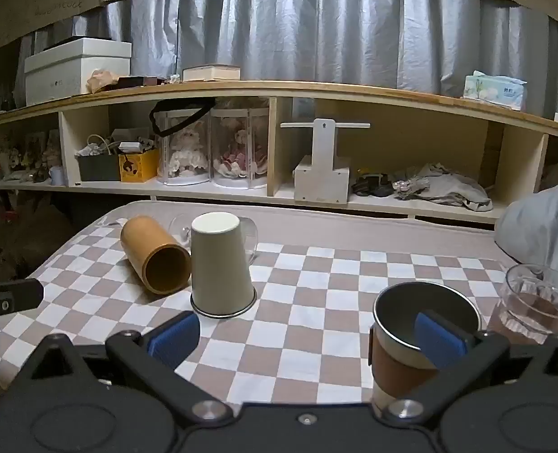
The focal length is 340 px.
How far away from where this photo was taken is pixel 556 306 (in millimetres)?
201

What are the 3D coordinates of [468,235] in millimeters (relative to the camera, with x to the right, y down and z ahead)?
(438, 21, 689)

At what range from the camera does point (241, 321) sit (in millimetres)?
366

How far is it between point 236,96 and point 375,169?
1.522 ft

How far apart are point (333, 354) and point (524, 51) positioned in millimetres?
1123

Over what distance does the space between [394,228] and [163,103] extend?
2.282 ft

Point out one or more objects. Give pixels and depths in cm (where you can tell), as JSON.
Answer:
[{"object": "glass", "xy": [537, 305]}, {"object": "sleeved steel cup", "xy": [396, 356], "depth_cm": 20.8}]

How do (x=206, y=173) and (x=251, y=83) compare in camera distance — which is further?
(x=206, y=173)

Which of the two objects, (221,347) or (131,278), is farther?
(131,278)

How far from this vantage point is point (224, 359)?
314mm

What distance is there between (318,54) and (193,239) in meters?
0.84

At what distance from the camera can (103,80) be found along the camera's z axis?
2.643ft

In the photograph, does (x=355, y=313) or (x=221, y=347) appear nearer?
(x=221, y=347)

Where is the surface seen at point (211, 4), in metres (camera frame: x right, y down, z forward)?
(-0.247, -0.755, 0.945)

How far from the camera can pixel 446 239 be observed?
64.6cm

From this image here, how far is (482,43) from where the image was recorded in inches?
32.69

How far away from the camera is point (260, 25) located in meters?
0.93

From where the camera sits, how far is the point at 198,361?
1.020 ft
